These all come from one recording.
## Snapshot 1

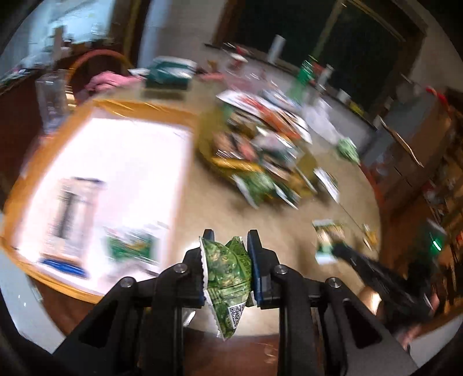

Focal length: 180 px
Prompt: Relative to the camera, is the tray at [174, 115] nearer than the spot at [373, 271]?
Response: No.

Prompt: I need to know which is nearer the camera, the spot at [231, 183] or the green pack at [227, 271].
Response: The green pack at [227, 271].

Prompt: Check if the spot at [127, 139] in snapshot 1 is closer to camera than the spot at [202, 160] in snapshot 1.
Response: Yes.

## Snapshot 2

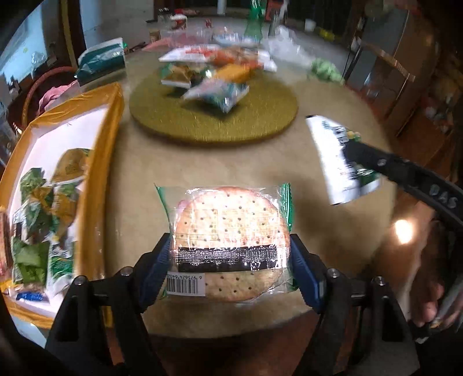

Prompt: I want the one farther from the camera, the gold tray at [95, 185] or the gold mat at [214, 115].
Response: The gold mat.

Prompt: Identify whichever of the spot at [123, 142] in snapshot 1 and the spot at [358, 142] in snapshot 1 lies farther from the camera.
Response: The spot at [358, 142] in snapshot 1.

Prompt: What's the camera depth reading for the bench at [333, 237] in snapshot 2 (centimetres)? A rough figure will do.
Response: 19 cm.

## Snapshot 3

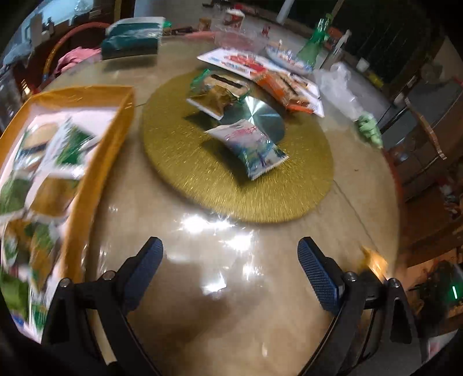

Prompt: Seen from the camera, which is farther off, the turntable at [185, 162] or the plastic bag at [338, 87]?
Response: The plastic bag.

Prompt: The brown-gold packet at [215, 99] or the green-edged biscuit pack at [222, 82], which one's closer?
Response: The brown-gold packet.

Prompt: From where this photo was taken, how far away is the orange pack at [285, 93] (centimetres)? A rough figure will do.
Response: 26 cm.

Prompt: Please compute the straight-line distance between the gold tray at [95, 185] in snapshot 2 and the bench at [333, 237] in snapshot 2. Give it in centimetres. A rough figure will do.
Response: 26 cm.

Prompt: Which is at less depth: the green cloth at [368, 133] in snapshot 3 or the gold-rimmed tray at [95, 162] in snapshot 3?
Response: The gold-rimmed tray.

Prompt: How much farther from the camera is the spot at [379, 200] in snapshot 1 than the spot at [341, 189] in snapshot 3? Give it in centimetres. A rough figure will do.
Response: 23 cm.

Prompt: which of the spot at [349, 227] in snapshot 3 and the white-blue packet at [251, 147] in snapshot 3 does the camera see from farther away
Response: The spot at [349, 227] in snapshot 3.

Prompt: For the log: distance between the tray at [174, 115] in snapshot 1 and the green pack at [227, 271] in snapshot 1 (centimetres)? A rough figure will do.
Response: 30 cm.

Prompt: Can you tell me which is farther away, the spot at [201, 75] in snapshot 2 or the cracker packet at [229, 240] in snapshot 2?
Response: The spot at [201, 75] in snapshot 2.

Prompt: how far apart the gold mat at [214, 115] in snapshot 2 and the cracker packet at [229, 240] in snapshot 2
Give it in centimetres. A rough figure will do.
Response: 20 cm.

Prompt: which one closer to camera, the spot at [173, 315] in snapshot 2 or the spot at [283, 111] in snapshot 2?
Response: The spot at [173, 315] in snapshot 2.

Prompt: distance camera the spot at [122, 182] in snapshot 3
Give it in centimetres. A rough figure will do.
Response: 18 cm.

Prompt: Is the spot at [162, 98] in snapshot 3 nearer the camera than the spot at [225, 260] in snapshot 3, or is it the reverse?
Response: The spot at [225, 260] in snapshot 3.

